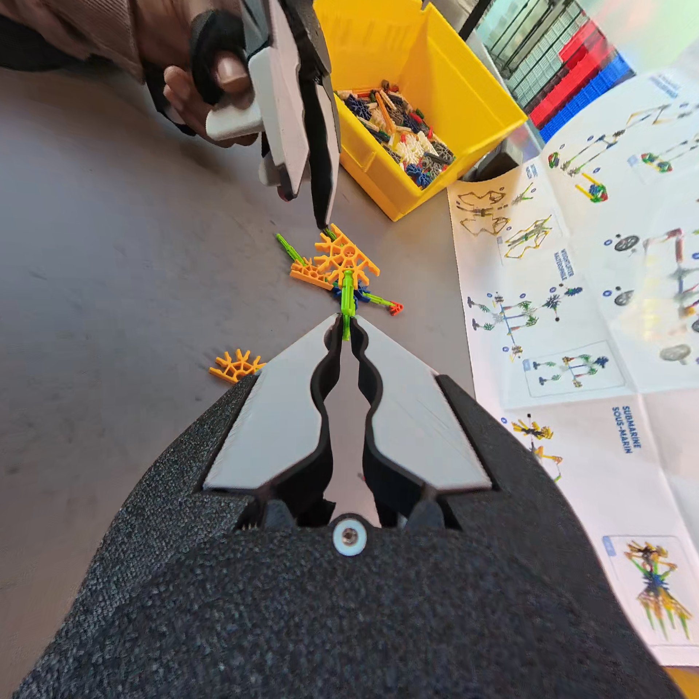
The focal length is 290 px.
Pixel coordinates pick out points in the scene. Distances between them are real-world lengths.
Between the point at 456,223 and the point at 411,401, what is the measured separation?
1.327 ft

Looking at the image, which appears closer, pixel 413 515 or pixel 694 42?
pixel 413 515

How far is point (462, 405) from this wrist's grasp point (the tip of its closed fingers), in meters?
0.081

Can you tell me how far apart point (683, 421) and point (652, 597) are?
0.136 metres

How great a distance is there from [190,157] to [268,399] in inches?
10.10

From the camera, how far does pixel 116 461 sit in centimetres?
14.8

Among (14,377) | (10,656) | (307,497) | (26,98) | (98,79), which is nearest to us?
(307,497)

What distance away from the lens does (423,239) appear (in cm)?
36.3

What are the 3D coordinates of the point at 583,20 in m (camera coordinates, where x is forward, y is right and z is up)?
(3.441, 2.740, 3.859)

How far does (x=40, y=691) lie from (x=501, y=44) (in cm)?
653.5

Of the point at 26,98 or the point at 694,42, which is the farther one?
the point at 694,42

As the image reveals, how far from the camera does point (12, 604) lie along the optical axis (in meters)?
0.116

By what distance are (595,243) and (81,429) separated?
45.1cm

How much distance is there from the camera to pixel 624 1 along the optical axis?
3025mm

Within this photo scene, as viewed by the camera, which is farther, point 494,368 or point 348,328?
point 494,368

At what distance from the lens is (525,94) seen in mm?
4034

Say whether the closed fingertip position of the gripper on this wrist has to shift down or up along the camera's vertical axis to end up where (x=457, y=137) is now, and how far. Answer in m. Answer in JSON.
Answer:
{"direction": "up", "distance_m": 0.330}

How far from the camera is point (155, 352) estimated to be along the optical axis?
0.175m

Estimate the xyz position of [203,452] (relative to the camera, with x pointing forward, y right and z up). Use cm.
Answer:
(7.1, -3.5, -2.5)

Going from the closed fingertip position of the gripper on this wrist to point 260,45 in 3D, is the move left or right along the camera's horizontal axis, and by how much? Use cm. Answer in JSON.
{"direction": "left", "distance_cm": 4.2}

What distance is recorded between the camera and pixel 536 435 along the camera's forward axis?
0.943 feet

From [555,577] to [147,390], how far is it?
7.45 inches

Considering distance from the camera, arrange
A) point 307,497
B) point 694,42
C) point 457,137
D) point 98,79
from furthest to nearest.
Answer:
1. point 457,137
2. point 694,42
3. point 98,79
4. point 307,497

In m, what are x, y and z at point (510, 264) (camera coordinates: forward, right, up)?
(0.384, 0.211, 0.112)

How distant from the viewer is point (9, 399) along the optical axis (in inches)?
5.43

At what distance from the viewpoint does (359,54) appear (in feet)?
1.212

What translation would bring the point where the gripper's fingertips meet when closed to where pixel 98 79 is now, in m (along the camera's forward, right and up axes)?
(0.076, -0.196, 0.196)
